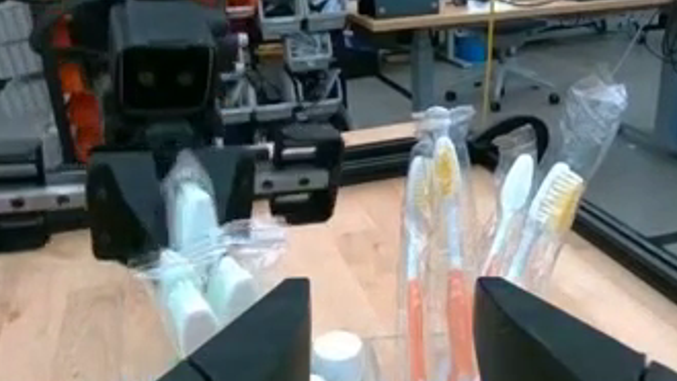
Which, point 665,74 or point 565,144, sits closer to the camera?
point 565,144

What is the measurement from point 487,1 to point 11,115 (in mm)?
2022

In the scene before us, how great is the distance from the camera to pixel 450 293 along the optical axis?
0.330 m

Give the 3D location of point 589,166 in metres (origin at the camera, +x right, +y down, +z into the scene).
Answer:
(0.112, -0.010, 0.297)

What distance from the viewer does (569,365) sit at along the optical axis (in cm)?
7.4

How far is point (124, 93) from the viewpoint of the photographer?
12.18 inches

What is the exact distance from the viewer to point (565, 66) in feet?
13.544

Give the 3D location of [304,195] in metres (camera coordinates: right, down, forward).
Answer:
(-0.019, 0.003, 0.372)

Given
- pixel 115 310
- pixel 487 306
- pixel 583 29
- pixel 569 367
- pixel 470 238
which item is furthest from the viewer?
pixel 583 29

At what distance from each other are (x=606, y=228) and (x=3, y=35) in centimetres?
261.5

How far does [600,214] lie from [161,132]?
42.4 cm

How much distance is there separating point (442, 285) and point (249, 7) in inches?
84.18

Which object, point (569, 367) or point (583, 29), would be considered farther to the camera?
point (583, 29)

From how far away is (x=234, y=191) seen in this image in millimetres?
316

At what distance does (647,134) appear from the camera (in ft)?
10.492

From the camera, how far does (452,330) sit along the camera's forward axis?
0.326 m

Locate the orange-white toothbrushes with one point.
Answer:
(460, 318)

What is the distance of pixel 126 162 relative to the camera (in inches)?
11.91
